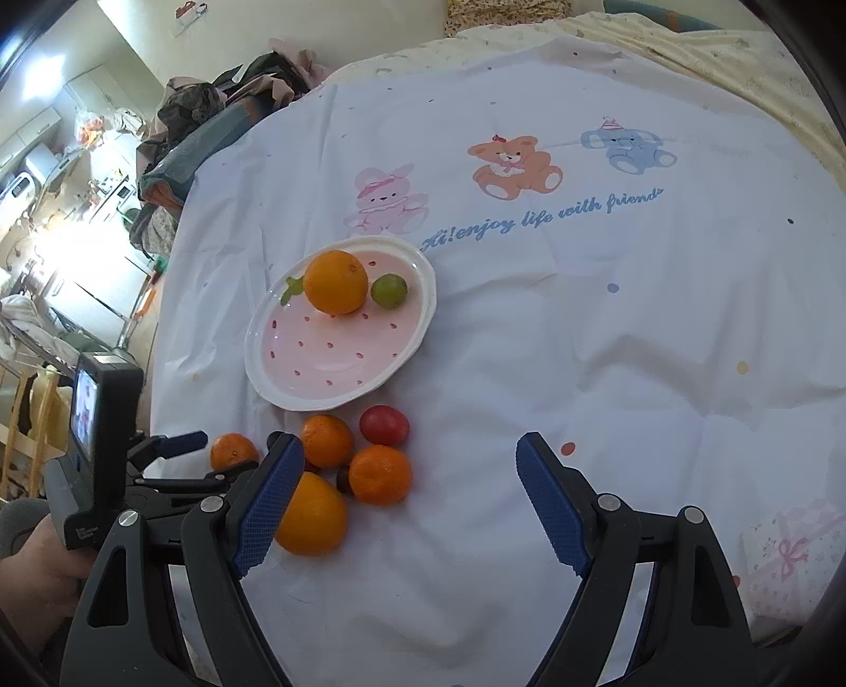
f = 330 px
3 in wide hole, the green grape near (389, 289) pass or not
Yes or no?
yes
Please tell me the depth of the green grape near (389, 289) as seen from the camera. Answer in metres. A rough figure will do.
about 0.29 m
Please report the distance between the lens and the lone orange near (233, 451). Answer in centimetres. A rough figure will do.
about 24 cm
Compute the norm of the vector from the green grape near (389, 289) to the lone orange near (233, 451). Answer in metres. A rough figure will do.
about 0.20 m
